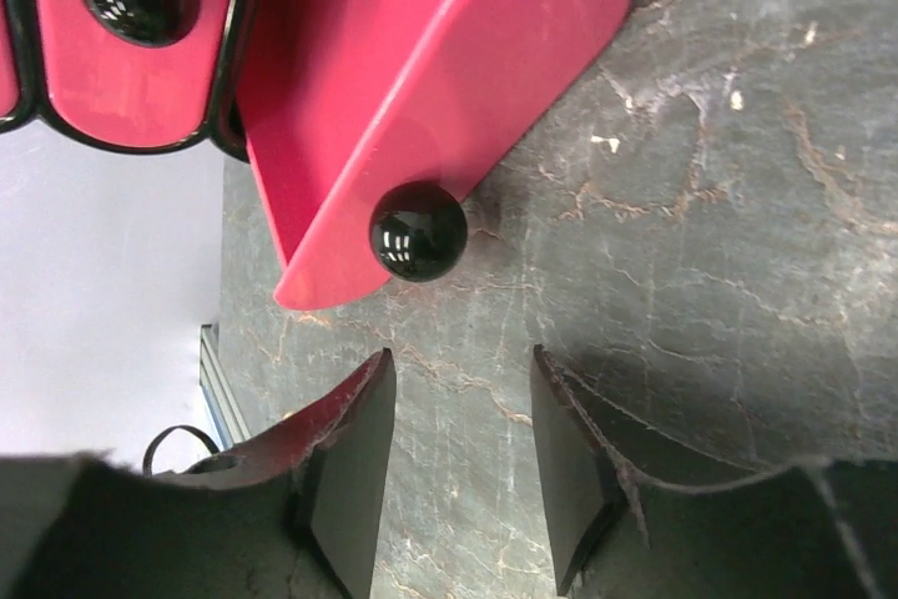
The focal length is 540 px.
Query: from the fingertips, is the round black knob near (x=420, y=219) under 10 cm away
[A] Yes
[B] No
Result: A
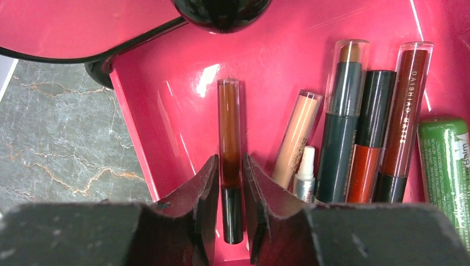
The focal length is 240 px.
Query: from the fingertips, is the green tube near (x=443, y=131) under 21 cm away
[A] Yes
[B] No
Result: A
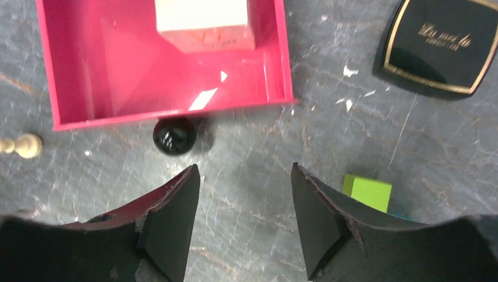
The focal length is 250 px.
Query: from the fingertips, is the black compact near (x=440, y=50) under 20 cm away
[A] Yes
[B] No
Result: A
